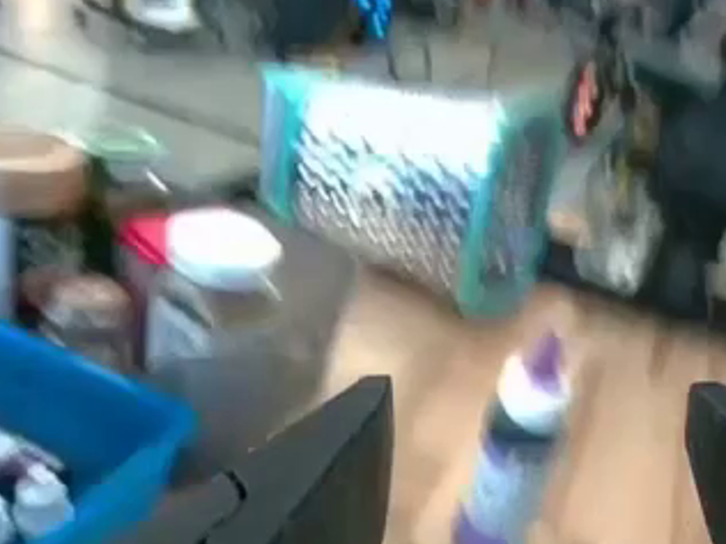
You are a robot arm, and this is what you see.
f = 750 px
Q1. What distance is there between the bottle at column 497, row 513 and the white cap at column 221, row 242? Reply in plain English.
A1. They're about 170 mm apart.

Q2. Is the white cap at column 221, row 242's width under 100 mm?
A2. Yes.

Q3. How far back from the lens is the white cap at column 221, row 242? Reply in plain English.
A3. Looks like 325 mm.

